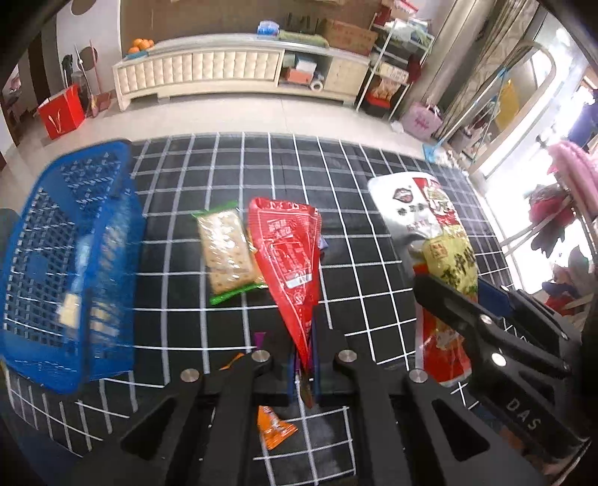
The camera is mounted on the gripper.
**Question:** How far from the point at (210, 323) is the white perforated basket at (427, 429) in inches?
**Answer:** Not found

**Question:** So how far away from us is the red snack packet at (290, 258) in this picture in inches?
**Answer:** 4.1 inches

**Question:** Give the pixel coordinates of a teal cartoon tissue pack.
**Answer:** Not in view

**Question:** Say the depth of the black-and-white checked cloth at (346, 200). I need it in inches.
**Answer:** 15.5 inches

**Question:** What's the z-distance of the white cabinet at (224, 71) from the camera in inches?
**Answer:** 41.4 inches

